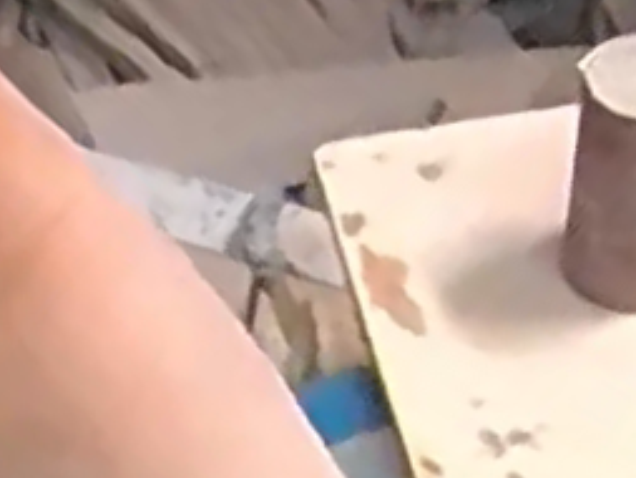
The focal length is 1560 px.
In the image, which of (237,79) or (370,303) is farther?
(237,79)

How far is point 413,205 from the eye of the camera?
2.011ft

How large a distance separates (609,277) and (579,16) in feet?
3.854

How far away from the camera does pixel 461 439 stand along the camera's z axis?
520 millimetres

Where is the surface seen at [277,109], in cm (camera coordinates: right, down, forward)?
(-4.1, -13.3, 160.5)

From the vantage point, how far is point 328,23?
66.17 inches

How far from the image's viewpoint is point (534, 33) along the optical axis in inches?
68.65

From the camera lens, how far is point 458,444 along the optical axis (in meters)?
0.519

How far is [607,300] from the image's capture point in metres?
0.563

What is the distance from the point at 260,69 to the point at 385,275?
40.17 inches

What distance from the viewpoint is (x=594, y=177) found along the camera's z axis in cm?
53.1

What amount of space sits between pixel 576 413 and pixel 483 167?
121 mm

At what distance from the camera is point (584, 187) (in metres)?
0.537

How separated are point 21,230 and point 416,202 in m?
0.311

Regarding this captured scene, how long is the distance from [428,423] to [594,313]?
8.3 cm

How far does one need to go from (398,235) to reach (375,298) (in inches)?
1.54

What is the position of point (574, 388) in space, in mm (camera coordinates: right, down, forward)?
(88, 52, 536)

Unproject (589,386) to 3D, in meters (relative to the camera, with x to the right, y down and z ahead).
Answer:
(0.094, 0.051, 0.537)

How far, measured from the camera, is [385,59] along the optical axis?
5.520 ft
